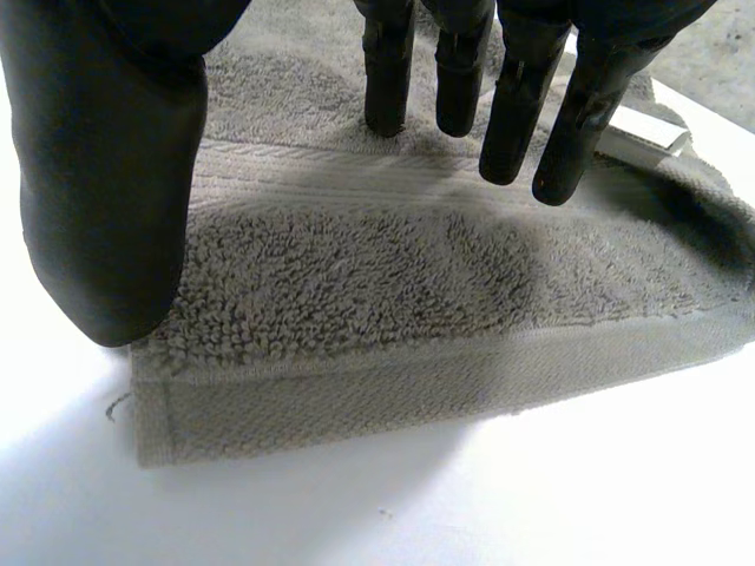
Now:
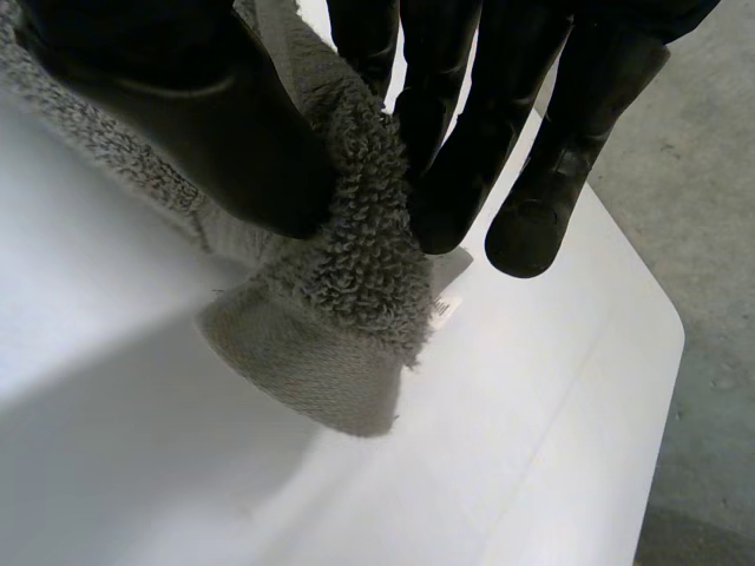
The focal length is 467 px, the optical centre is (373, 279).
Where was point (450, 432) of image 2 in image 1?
out of view
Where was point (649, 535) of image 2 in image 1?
out of view
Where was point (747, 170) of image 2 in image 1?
out of view
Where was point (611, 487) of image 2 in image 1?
out of view
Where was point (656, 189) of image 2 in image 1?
out of view
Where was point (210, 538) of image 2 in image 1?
out of view
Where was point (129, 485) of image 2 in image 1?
out of view
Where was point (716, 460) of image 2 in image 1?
out of view
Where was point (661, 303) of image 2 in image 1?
out of view
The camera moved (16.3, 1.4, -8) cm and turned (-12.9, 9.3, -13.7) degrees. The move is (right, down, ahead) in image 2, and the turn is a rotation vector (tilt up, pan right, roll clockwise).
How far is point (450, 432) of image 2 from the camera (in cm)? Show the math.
Match in image 1: out of view, so can't triangulate
Depth by eye ≈ 31.0 cm
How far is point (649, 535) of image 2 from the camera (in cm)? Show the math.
Match in image 1: out of view, so can't triangulate
Depth by eye ≈ 86.6 cm
